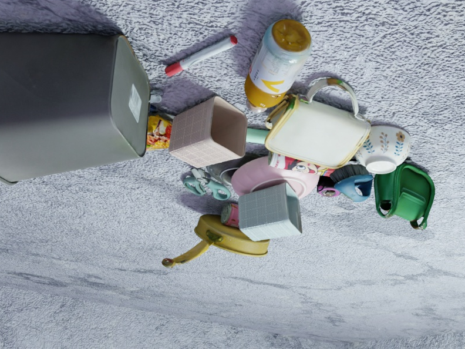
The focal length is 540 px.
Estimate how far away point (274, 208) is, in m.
1.072
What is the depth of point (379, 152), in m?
0.978
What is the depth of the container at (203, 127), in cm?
95.1
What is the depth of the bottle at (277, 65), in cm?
79.1
